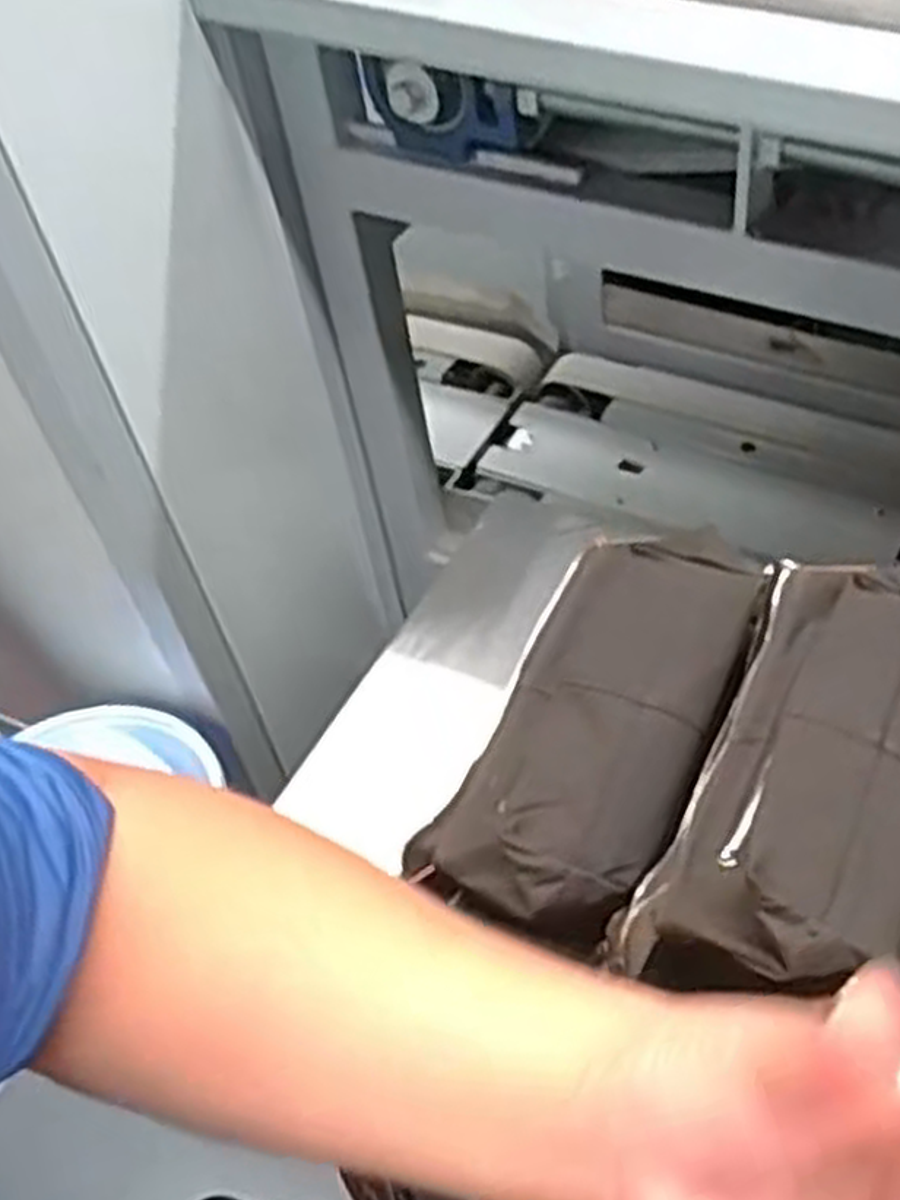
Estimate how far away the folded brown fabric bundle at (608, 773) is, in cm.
63.6
